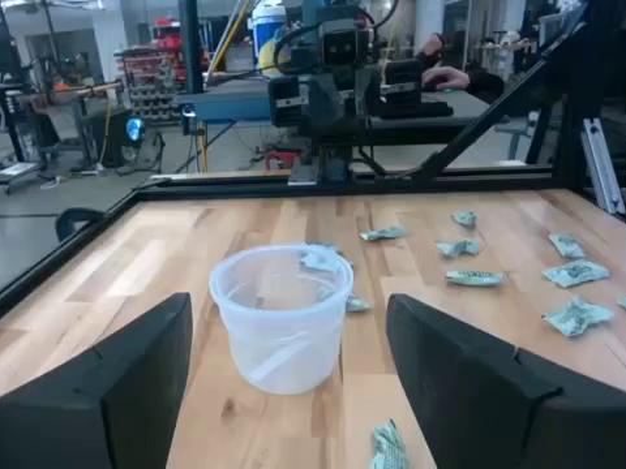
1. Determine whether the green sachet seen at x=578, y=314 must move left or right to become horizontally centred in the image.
left
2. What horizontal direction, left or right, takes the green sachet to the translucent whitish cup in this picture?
left
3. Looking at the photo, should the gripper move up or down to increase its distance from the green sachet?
up
